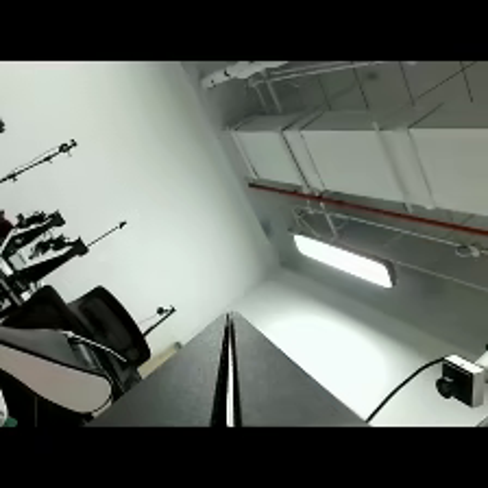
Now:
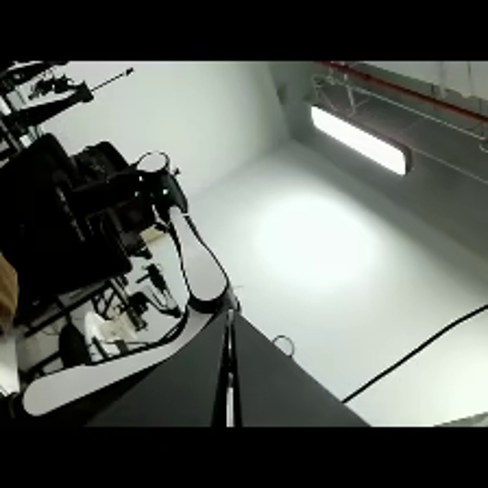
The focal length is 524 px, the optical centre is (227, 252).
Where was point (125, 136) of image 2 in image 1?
[121, 283]
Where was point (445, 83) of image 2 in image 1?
[409, 200]
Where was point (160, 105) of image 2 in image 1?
[152, 251]
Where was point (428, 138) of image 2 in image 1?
[408, 251]
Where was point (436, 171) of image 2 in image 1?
[423, 280]
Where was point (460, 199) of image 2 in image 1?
[451, 304]
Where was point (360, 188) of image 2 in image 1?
[353, 305]
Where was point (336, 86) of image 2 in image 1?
[315, 214]
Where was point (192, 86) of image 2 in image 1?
[181, 230]
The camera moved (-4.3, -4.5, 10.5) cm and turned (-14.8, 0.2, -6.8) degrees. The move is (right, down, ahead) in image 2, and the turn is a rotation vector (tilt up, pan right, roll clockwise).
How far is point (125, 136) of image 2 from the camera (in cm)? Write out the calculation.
Match in image 1: (121, 283)
Lens distortion: small
Corrected for the turn = (121, 283) rotated by (14.8, -0.2, 6.8) degrees = (122, 133)
Parallax in x = 122 − 125 = -3 px, too small to triangulate
Depth ≈ 460.6 cm
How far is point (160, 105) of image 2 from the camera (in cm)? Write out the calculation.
Match in image 1: (152, 251)
Lens distortion: small
Corrected for the turn = (152, 251) rotated by (14.8, -0.2, 6.8) degrees = (156, 103)
Parallax in x = 156 − 160 = -4 px, too small to triangulate
Depth ≈ 463.0 cm
